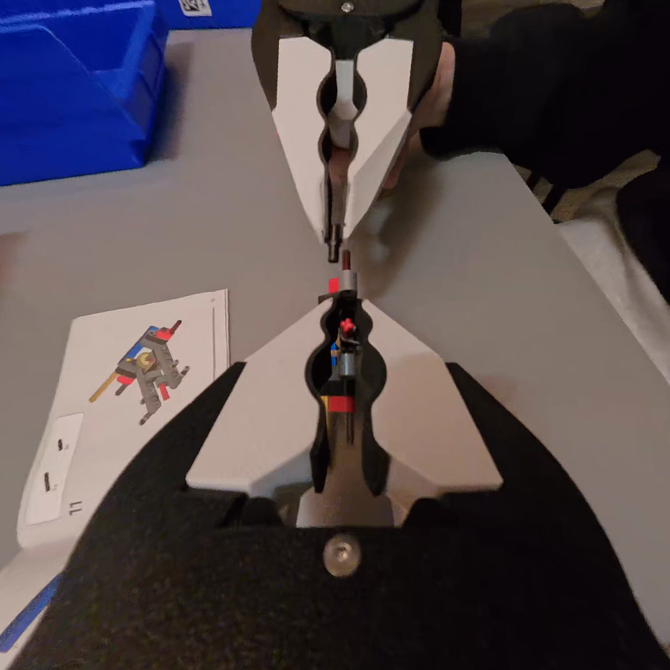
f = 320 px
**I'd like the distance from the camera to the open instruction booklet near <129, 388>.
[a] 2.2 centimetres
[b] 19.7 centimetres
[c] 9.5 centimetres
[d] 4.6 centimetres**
b

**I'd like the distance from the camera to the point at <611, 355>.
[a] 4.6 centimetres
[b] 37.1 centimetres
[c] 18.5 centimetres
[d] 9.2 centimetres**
c

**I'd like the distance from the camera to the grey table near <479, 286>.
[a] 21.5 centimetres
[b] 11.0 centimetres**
a

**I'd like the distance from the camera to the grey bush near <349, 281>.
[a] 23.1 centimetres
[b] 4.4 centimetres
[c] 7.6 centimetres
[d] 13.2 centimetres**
d

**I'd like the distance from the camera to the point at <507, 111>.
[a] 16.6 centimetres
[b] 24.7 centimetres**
b

